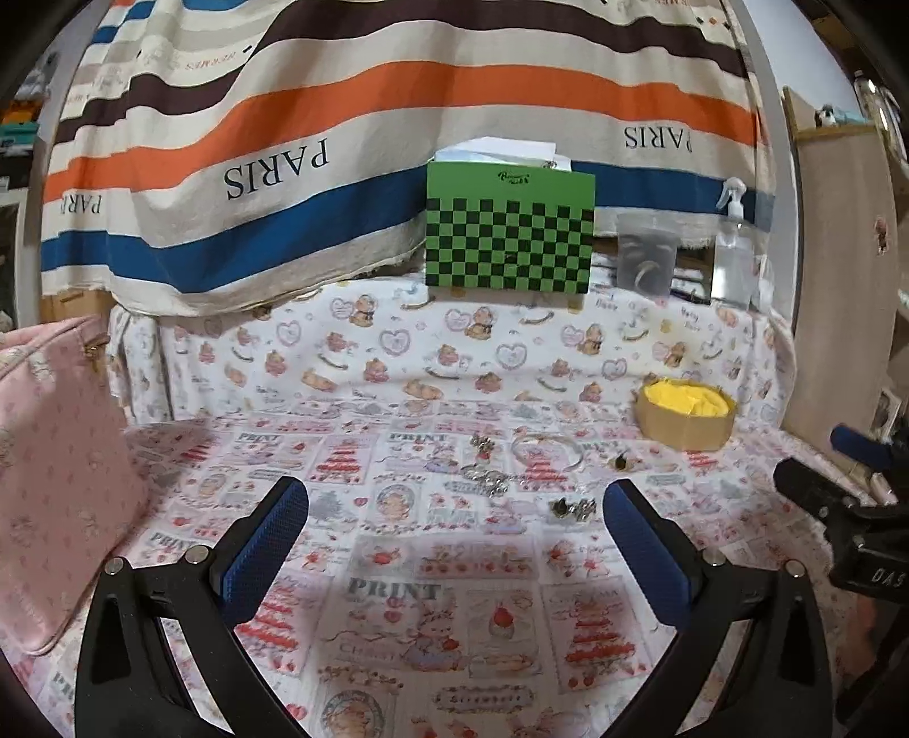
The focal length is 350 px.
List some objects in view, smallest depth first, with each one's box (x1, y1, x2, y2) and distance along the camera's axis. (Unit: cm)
silver earring: [551, 497, 597, 522], 23.7 cm
silver earring: [470, 434, 495, 460], 32.2 cm
green checkered folder: [426, 162, 595, 294], 32.5 cm
white paper: [435, 137, 570, 171], 32.8 cm
yellow cloth: [644, 379, 730, 417], 36.6 cm
clear plastic cup: [616, 215, 681, 297], 37.2 cm
clear spray bottle: [711, 178, 757, 309], 39.7 cm

